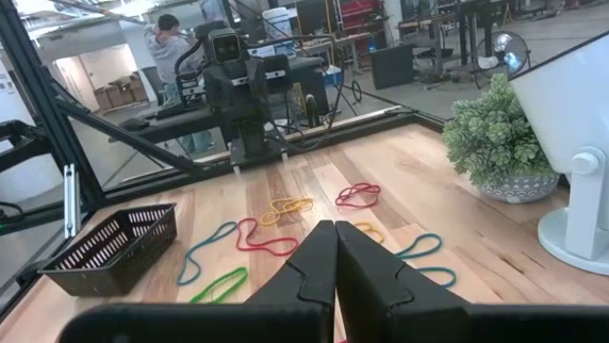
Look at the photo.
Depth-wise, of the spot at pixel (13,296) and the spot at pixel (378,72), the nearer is the spot at pixel (13,296).
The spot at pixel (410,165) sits 59 cm from the camera.
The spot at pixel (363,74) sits 459 cm from the camera.
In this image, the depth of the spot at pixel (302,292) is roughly 6 cm.
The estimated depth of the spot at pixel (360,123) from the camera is 83 cm.
